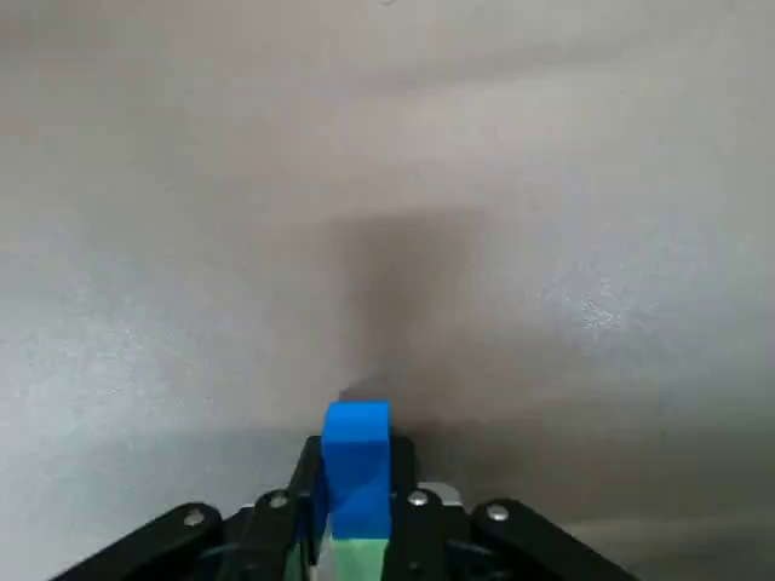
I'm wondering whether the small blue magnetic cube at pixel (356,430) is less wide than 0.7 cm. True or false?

false

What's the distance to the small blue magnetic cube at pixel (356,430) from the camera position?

Looks like 13.2 cm.

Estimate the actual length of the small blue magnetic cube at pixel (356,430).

around 3.9 cm

